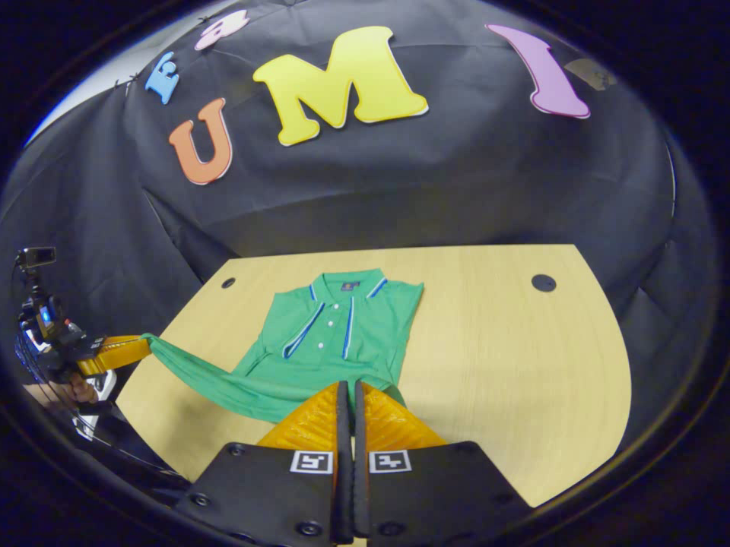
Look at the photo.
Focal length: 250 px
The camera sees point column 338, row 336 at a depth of 16.7 inches.
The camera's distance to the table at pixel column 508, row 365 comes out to 11.6 inches.
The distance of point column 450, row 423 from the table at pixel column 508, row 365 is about 5.1 inches.
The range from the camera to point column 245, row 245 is 29.6 inches.
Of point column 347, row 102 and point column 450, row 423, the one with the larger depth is point column 347, row 102.
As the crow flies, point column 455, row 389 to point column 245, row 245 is 30.1 inches.
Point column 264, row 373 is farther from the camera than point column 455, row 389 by 3.5 inches.
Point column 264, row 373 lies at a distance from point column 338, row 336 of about 6.3 inches.
